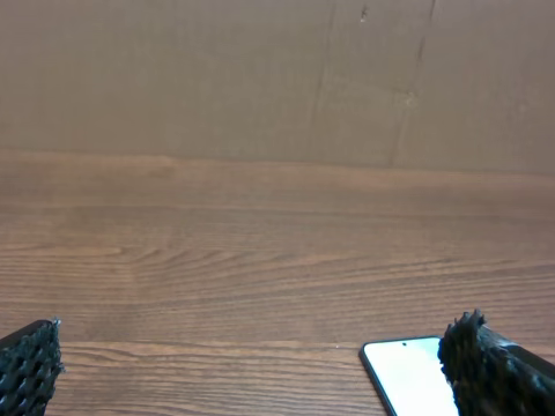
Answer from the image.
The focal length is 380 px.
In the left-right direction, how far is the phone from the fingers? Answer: right 12.3 centimeters
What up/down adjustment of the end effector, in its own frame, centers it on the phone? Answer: down 16.0 centimeters
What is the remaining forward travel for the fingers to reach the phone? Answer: 13.5 centimeters
